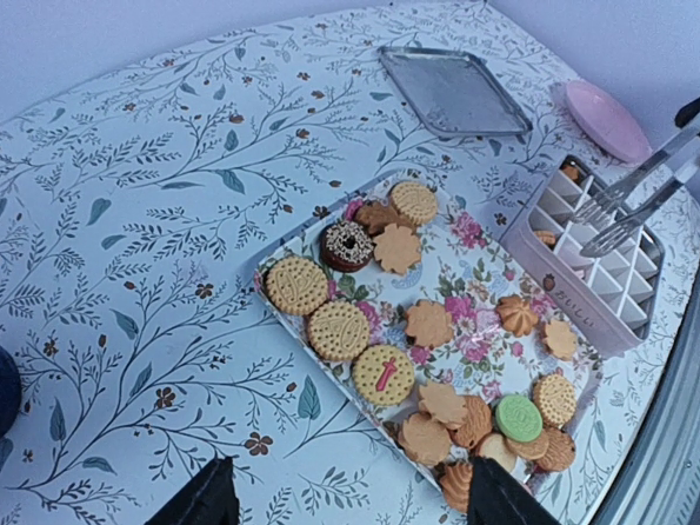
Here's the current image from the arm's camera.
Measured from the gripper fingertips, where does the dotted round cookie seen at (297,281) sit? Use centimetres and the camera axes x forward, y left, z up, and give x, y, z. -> (21.8, 4.3, 4.8)
